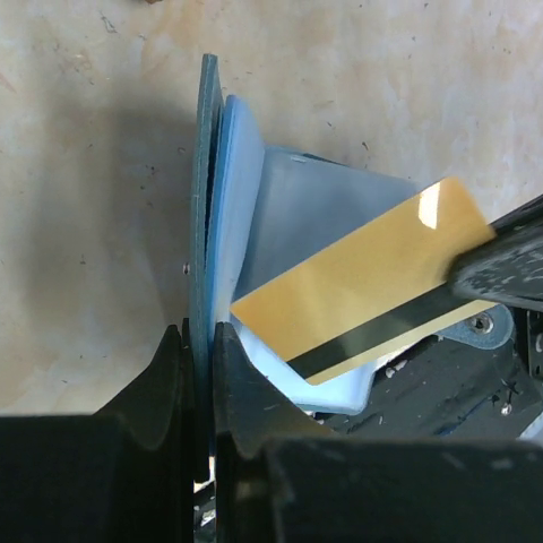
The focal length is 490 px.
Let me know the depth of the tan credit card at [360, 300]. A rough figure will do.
0.17 m
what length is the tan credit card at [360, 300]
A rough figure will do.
0.08 m
